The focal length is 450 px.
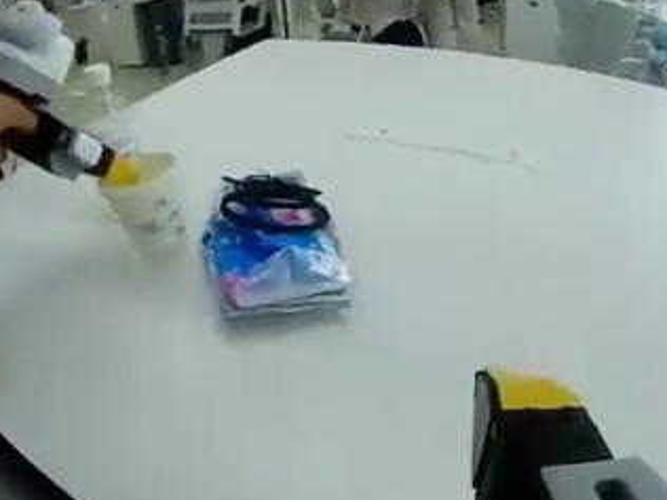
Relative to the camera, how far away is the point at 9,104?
257 mm

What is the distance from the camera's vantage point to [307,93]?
0.798 meters

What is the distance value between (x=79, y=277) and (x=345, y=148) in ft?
1.270

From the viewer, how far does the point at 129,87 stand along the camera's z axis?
3.354m

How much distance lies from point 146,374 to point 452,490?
233mm

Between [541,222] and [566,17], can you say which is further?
[566,17]

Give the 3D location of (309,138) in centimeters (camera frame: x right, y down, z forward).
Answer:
(-3.3, -16.3, 64.1)

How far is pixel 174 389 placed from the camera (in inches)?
11.90

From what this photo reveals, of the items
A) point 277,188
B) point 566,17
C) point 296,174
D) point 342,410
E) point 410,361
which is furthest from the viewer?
point 566,17

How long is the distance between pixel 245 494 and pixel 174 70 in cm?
395.0

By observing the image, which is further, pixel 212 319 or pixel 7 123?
pixel 212 319

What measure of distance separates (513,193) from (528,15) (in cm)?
268.2

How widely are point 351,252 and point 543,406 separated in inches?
13.68

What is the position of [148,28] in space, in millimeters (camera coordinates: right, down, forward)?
(-1611, -2005, 3429)

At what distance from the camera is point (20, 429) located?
25.2cm

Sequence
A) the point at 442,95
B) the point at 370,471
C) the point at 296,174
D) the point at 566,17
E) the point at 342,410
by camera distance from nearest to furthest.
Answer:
the point at 370,471 < the point at 342,410 < the point at 296,174 < the point at 442,95 < the point at 566,17

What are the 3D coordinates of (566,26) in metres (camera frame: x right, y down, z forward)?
(1.333, -1.102, 1.959)

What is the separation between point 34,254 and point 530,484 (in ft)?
1.656

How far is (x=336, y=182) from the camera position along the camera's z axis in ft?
1.776

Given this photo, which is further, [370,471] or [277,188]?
[277,188]

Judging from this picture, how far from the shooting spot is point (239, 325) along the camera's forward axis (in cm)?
35.7

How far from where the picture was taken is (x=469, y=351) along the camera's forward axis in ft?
1.096

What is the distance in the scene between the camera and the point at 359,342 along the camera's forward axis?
34.5cm
